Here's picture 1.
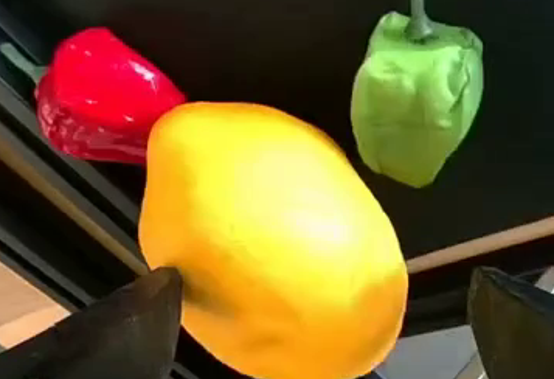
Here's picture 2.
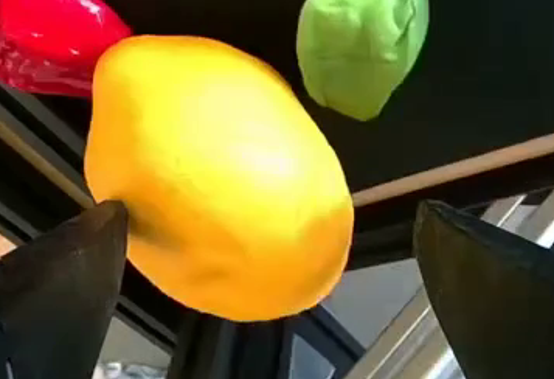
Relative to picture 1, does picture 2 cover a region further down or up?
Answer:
down
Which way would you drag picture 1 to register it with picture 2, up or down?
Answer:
up
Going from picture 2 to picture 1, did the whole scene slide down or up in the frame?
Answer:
down
